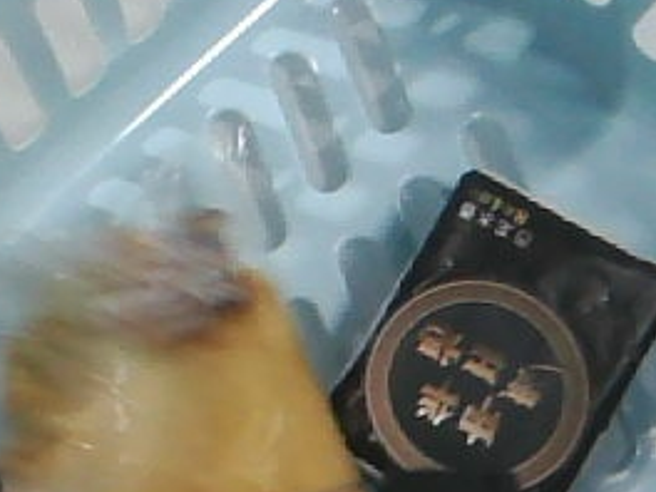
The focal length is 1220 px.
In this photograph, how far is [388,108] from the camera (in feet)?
1.033

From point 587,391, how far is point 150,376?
0.322 feet

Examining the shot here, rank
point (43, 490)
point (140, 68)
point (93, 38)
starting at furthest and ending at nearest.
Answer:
point (140, 68) > point (93, 38) > point (43, 490)

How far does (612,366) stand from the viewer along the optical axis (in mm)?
277

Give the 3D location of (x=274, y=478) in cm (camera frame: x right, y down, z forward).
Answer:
(-1.0, 4.5, 23.8)

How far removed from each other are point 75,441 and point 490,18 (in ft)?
0.520

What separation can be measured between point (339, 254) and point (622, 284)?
6.7 cm

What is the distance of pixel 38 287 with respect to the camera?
0.300 m

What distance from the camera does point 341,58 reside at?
318mm

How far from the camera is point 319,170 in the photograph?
31.0cm

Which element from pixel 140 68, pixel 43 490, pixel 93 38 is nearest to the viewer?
pixel 43 490

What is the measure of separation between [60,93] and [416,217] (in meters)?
0.093

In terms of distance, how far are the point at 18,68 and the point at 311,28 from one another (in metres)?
0.091

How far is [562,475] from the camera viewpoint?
0.885ft

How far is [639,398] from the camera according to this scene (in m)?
0.300

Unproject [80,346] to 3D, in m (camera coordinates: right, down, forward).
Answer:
(-0.050, 0.021, 0.244)

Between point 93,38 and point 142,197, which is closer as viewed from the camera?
point 93,38

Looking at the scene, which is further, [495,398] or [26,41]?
[495,398]

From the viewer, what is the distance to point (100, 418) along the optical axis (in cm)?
23.8

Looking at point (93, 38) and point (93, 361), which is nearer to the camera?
point (93, 361)

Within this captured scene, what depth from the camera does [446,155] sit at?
1.027 feet

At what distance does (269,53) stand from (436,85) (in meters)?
0.043

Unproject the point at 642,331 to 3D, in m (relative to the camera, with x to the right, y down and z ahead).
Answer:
(0.069, 0.019, 0.279)
